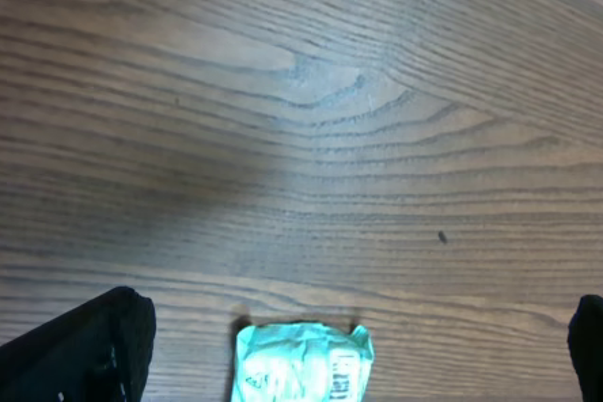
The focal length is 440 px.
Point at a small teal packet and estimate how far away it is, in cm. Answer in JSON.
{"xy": [302, 361], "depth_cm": 23.7}
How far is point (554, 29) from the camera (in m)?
0.28
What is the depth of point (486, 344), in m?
0.31
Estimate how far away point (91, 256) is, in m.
0.21
